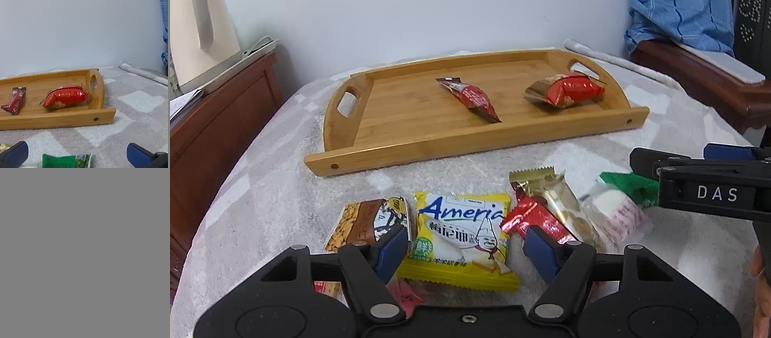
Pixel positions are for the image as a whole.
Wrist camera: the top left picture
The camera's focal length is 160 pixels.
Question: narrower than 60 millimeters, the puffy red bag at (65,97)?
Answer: Yep.

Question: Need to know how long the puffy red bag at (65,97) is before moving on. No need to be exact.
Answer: 84 millimeters.

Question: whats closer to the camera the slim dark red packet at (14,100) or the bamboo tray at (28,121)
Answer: The bamboo tray.

